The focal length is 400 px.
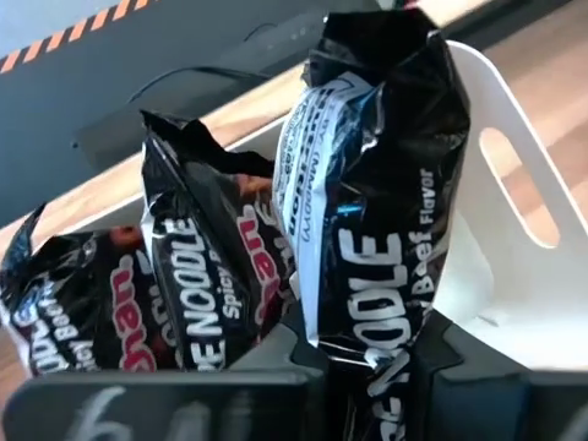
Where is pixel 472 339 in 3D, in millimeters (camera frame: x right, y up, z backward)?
(31, -21, -67)

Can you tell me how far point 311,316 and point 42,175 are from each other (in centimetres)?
102.8

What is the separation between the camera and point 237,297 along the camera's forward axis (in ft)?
0.394

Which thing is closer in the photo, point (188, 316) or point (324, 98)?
point (324, 98)

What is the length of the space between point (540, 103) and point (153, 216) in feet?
0.722

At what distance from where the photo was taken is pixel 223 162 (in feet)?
0.447

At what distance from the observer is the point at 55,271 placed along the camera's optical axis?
131mm

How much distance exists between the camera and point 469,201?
206mm

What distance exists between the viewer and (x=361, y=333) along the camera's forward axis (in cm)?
6.4

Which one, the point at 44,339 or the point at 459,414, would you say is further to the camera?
the point at 44,339

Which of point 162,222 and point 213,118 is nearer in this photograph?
point 162,222

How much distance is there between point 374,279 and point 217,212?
0.072m

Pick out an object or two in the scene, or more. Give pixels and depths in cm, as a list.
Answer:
- dark Maruchan noodle packet (354,210): 5.9 cm

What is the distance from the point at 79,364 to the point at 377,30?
124mm

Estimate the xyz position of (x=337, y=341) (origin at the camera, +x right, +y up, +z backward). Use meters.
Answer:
(0.007, -0.020, -0.064)

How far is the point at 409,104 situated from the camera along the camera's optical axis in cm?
5.7

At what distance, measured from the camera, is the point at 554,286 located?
0.549 ft

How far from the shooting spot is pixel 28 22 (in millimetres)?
1071
